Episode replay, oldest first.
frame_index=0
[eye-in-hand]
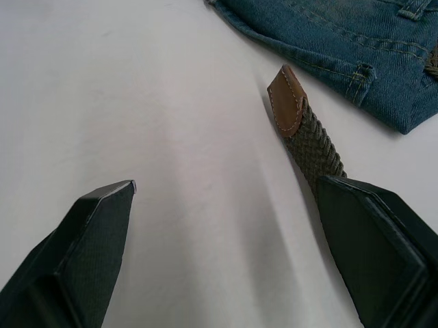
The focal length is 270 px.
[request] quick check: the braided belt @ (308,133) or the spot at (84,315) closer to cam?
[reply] spot at (84,315)
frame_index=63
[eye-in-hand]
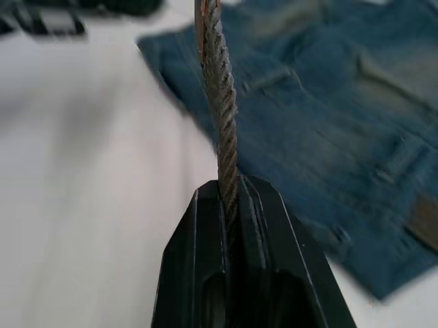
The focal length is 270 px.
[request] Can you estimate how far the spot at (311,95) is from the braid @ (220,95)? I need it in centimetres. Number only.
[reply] 23.5
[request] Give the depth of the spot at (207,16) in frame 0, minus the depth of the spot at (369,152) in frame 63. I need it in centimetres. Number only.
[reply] -3.3
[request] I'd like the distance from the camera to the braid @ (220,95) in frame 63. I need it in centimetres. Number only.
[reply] 8.0
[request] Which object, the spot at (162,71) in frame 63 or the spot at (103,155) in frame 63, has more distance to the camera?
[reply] spot at (162,71) in frame 63
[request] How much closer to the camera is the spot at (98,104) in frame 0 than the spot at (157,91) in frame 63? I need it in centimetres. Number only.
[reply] 14.7
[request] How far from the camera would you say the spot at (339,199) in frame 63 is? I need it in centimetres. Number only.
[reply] 20.6
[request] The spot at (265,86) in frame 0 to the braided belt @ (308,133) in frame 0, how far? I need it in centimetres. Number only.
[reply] 5.4
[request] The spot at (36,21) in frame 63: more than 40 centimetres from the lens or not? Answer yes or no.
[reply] no
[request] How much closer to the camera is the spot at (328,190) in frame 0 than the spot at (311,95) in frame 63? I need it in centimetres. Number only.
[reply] 19.7
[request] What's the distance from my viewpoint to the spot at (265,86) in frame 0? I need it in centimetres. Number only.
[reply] 16.2
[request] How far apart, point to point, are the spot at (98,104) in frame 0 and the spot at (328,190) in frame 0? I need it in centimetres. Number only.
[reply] 12.6
